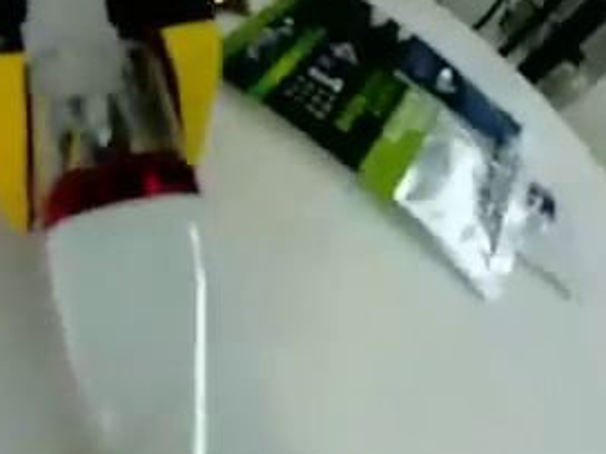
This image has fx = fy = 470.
* **point <522, 285> depth from viewpoint:** 20.5 cm
* **point <7, 176> depth from viewpoint:** 9.8 cm
* **point <235, 428> depth from viewpoint:** 9.2 cm
* **point <148, 25> depth from viewpoint:** 12.3 cm
* **point <324, 94> depth from viewpoint:** 19.7 cm
* **point <70, 85> depth from viewpoint:** 10.4 cm
